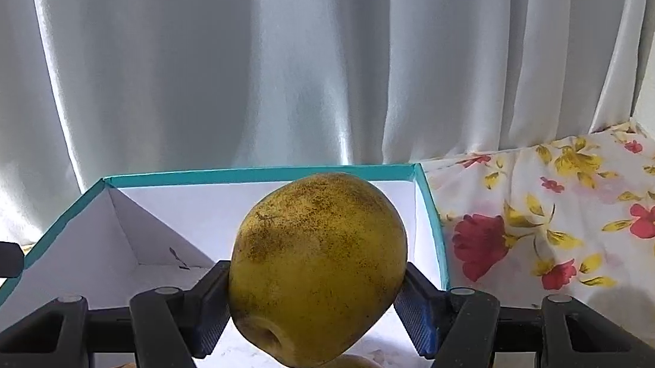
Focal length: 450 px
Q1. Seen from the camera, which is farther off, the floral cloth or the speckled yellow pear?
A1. The floral cloth

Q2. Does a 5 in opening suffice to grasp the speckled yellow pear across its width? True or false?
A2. True

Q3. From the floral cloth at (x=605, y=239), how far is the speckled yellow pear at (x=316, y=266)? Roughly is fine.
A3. 15 in

